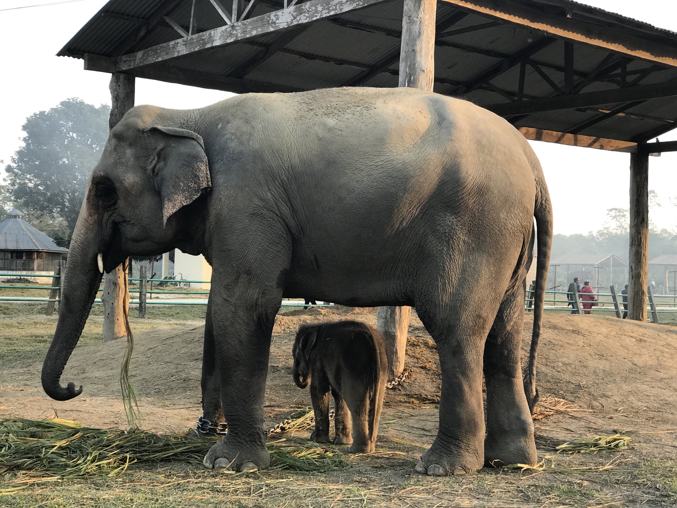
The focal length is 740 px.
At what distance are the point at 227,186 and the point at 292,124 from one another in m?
0.54

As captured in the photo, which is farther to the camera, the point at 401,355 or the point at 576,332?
the point at 576,332

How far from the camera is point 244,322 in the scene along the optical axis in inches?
168

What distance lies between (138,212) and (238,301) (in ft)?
2.99

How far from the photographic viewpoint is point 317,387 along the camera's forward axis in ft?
17.3

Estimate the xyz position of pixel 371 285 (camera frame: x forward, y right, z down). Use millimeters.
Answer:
(4391, 196, 189)

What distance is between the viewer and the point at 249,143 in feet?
14.4

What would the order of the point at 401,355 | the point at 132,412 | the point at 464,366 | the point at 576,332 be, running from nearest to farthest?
the point at 464,366 → the point at 132,412 → the point at 401,355 → the point at 576,332

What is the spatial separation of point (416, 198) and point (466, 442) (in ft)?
4.59

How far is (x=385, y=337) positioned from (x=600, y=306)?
38.9 m

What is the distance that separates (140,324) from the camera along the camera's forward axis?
1557 centimetres

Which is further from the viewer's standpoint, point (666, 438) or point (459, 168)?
point (666, 438)

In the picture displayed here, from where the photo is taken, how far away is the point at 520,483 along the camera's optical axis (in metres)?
4.08

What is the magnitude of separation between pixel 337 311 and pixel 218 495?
8514 mm

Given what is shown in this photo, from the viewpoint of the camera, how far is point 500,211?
167 inches

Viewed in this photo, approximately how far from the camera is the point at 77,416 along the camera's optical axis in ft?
20.0

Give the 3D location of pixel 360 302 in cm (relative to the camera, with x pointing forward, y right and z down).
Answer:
(447, 13, 30)

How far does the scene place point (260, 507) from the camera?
3.45 meters

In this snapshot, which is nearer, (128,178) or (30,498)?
(30,498)

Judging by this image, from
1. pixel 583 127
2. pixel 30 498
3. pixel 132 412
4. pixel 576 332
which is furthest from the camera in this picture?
pixel 583 127

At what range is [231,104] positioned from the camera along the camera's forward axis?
4.66 m

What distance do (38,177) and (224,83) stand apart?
2671 inches

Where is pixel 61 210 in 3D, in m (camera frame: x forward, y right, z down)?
(63.56, -23.81, -3.71)
